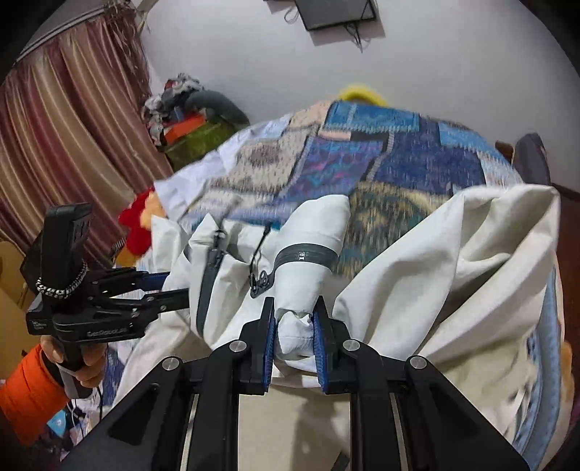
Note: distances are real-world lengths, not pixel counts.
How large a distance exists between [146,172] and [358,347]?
194.9 centimetres

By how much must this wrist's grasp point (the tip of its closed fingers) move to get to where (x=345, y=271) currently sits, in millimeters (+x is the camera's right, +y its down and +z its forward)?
(59, -6, 114)

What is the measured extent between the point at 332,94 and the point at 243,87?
25.81 inches

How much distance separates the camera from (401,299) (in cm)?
13.6

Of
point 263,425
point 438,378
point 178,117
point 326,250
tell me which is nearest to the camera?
point 438,378

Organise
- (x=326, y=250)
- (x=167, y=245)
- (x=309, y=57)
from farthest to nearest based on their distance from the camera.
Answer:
(x=309, y=57) > (x=167, y=245) > (x=326, y=250)

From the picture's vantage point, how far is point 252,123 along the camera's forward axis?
1.513 metres

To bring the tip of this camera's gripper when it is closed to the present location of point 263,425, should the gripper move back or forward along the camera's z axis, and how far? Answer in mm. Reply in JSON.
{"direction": "forward", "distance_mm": 26}

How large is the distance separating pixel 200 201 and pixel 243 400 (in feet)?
1.614

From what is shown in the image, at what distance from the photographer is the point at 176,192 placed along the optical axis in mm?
618

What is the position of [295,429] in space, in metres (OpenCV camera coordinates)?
(0.003, 0.162, 0.146)

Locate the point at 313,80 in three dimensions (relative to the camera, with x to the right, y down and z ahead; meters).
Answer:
(0.128, -1.001, 1.085)

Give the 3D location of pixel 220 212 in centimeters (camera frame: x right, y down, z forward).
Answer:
(-16.2, -7.4, 48.7)

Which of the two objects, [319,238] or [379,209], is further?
[379,209]

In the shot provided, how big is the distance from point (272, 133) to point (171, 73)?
1.693 meters

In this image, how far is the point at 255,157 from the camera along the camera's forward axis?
1.872 feet

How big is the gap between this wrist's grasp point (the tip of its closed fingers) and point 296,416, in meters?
0.120

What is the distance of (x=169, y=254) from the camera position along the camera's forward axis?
0.855 feet

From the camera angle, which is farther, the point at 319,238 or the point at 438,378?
the point at 319,238

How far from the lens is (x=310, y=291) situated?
0.108 metres

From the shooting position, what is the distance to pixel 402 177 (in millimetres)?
306

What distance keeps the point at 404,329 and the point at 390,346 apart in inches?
0.59

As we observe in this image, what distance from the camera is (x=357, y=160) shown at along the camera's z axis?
0.443 m

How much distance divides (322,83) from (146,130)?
1.427 meters

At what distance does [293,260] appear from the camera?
4.65 inches

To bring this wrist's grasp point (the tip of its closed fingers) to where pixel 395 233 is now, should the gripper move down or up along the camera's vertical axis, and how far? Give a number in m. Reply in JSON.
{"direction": "up", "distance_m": 0.049}
